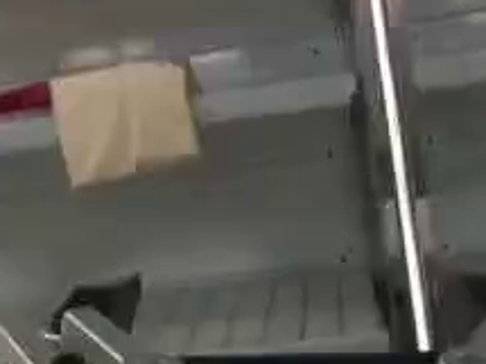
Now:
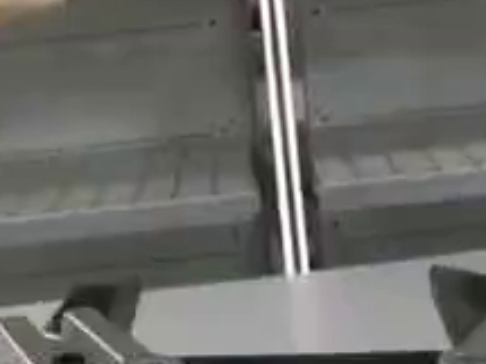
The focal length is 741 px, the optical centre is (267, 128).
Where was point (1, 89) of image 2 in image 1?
[130, 223]
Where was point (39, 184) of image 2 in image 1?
[170, 320]
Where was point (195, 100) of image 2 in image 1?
[315, 231]
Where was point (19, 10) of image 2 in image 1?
[157, 161]
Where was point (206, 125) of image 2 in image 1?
[327, 255]
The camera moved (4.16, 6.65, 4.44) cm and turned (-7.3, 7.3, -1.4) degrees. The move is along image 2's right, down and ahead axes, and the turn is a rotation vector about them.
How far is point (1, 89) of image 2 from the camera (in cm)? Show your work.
Same point in image 1: (130, 223)
Lens distortion: small
Corrected for the turn = (130, 223) rotated by (7.3, -7.3, 1.4) degrees = (30, 125)
Shift in y = 125 - 89 = 36 px
Pixels from centre = 125 - 128 = -3 px
Depth = (focal length * move down - pixels from centre * move ahead) / shift = (741 * 6.65 - (-3) * 4.44) / 36 = (4927.65 - (-13.32)) / 36 = 4940.97 / 36 = 137.2 cm
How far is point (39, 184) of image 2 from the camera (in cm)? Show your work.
Same point in image 1: (170, 320)
Lens distortion: small
Corrected for the turn = (170, 320) rotated by (7.3, -7.3, 1.4) degrees = (72, 222)
Shift in y = 222 - 184 = 38 px
Pixels from centre = 222 - 128 = 94 px
Depth = (focal length * move down - pixels from centre * move ahead) / shift = (741 * 6.65 - 94 * 4.44) / 38 = (4927.65 - 417.36) / 38 = 4510.29 / 38 = 118.7 cm
